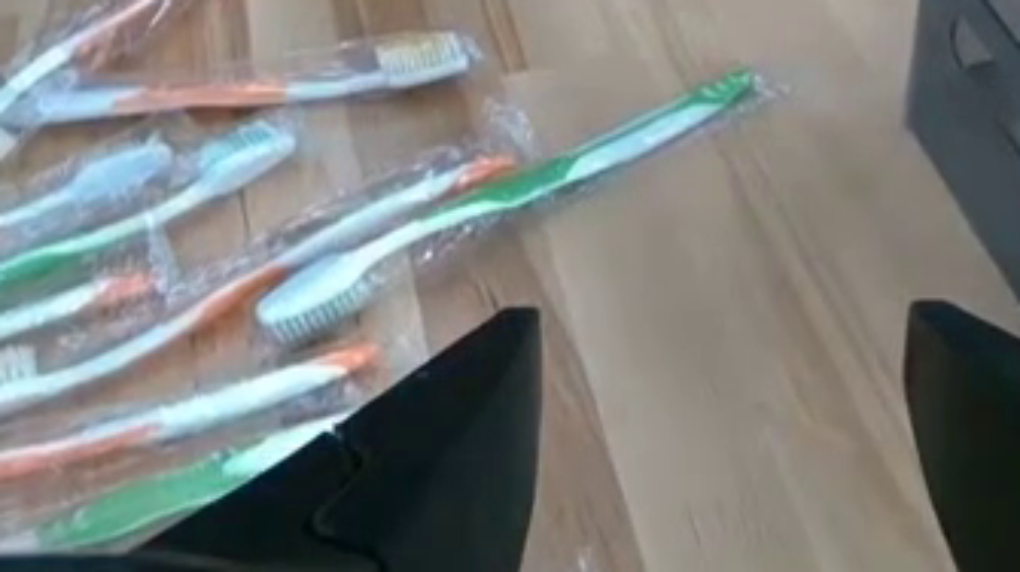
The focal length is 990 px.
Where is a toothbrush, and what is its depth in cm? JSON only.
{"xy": [327, 293], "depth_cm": 30.9}
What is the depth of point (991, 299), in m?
0.311
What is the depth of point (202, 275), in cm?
31.2
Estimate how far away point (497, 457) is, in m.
0.084
